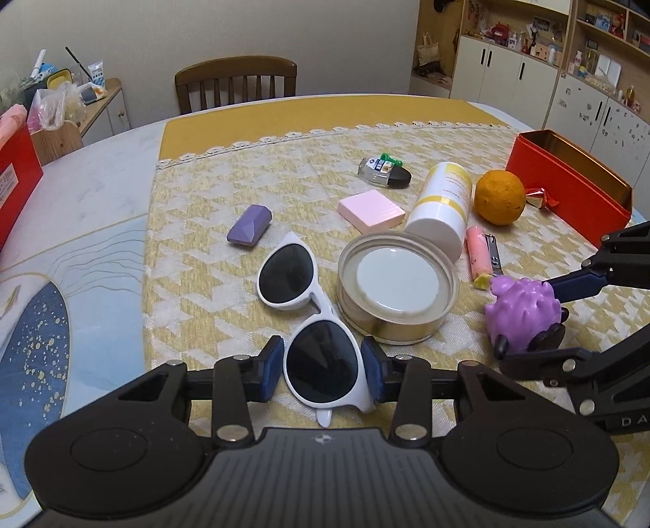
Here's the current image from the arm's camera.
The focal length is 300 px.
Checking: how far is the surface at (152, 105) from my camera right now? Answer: Roughly 0.883m.
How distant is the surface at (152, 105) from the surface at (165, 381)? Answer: My estimate is 1.182m.
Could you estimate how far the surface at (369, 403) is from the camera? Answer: It's roughly 0.131m from the lens.
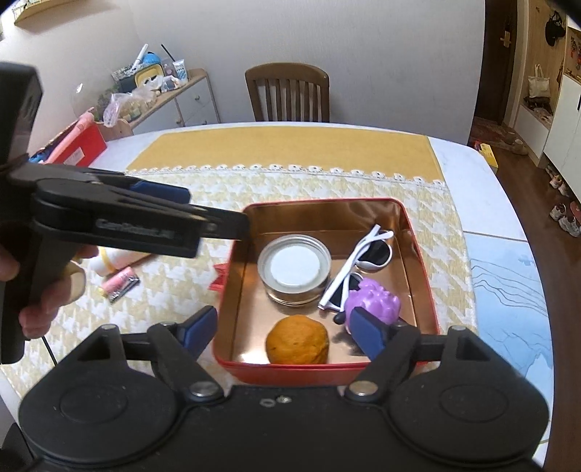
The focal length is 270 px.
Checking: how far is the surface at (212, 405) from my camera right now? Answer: Roughly 0.051m.
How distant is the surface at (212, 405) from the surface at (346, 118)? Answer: My estimate is 1.319m.
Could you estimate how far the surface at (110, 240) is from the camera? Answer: It's roughly 0.095m from the lens.
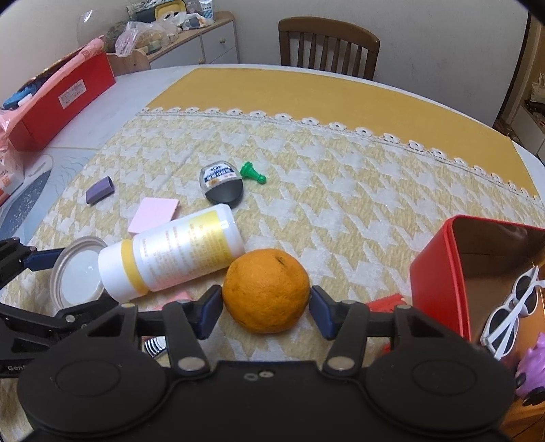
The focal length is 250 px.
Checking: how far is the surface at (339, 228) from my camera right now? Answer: Roughly 0.211m.
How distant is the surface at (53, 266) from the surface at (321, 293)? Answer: My estimate is 0.232m.
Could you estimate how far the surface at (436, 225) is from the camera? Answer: It's roughly 0.206m from the lens.
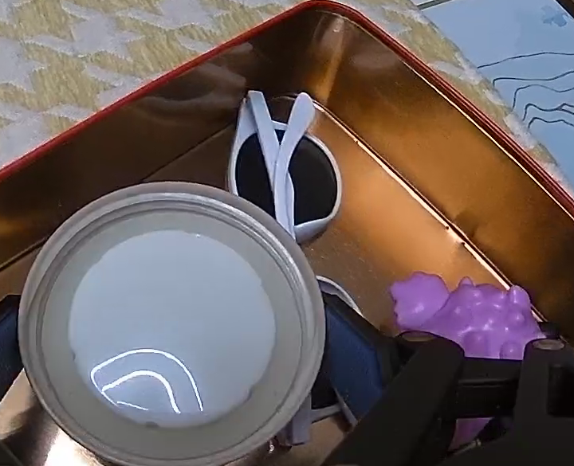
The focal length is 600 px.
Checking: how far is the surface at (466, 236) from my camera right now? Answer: Roughly 0.229m.
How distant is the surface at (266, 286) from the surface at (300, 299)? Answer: My estimate is 0.010m.
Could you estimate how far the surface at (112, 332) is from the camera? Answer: It's roughly 0.134m from the lens.
